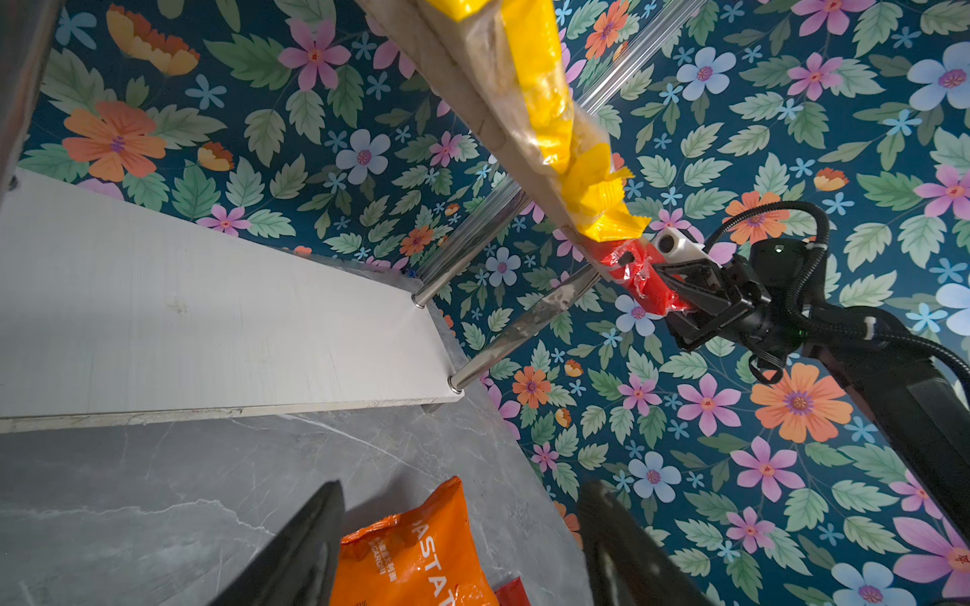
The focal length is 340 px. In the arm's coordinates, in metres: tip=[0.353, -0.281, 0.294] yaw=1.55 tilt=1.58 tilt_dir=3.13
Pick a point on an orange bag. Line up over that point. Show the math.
Orange bag: pixel (409, 560)
Going straight down, the gripper lands: below the image
Offset right in the image ≈ 0.133 m
Offset up in the image ≈ 0.122 m
Image right, in the arm's axes = (cos(yaw), sin(yaw)) = (cos(1.55), sin(1.55)) = (0.021, 1.000)
Image up, in the arm's axes = (-sin(yaw), cos(yaw)) = (-1.000, 0.021)
Move = offset right × image right + offset up × image up = 0.133 × (0.021, 1.000) + 0.122 × (-1.000, 0.021) = (-0.119, 0.136) m
Goal = tip + move = (0.353, -0.281) + (-0.119, 0.136) = (0.234, -0.145) m
Distance to move = √((-0.119)² + 0.136²) = 0.181 m
Already lined up (within 0.02 m)? 0.181 ≥ 0.02, so no
